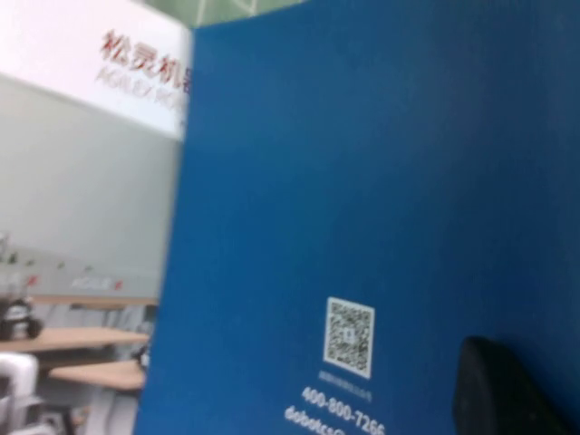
Say the depth of the surface at (80, 215). Use millimeters. Format: JSON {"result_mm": 243}
What is the distance between the camera and the surface at (101, 371) (millimeters)? Format: JSON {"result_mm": 247}
What is the distance between the camera and the surface at (49, 107) (millimeters)? Format: JSON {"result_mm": 235}
Q: distance between the surface at (101, 371) and the surface at (120, 388) (millimeters)? Format: JSON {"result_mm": 13}
what's the real distance the surface at (543, 371) to the surface at (49, 107)
Use millimeters. Format: JSON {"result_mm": 213}
